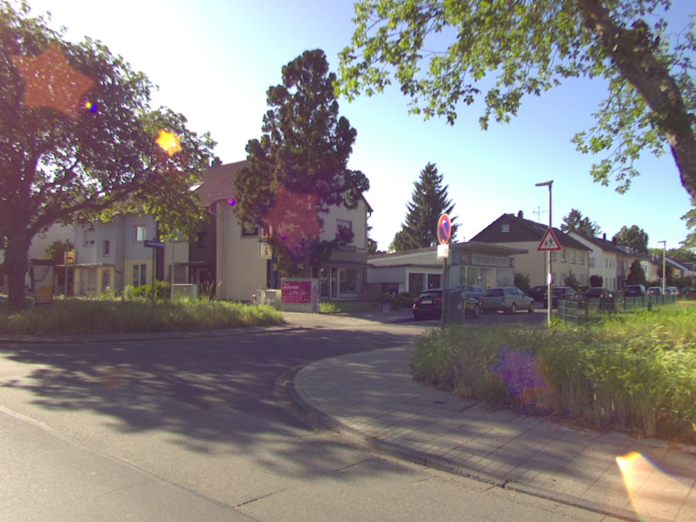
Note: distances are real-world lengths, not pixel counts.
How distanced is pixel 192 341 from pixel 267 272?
17.5 metres

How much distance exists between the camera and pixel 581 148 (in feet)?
31.4

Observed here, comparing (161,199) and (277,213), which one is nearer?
(161,199)

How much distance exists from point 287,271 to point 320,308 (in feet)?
8.59

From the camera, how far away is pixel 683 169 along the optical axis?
615 cm

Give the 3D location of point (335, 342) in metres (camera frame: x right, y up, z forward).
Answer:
(-0.33, -2.12, 14.88)

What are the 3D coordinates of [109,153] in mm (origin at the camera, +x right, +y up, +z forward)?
(-7757, 3383, 17922)

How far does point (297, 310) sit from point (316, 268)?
4.17 m

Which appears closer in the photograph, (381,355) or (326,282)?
(381,355)

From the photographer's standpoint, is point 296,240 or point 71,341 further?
point 296,240

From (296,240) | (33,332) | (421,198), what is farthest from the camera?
(421,198)

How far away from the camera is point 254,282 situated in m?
33.5

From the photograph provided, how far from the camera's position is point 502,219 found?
63586mm

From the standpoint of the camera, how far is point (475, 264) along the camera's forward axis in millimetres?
44373

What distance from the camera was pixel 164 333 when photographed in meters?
16.6

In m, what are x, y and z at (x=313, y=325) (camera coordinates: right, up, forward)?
(-1.34, -2.44, 21.71)

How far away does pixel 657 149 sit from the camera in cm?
1018

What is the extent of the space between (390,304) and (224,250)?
37.3ft

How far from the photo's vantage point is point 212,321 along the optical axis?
18025mm

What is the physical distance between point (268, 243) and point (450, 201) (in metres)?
35.4

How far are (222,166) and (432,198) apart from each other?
25253 millimetres

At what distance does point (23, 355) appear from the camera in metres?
11.6

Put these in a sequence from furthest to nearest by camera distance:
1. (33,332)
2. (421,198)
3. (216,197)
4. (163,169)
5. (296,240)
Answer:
(421,198)
(216,197)
(296,240)
(163,169)
(33,332)
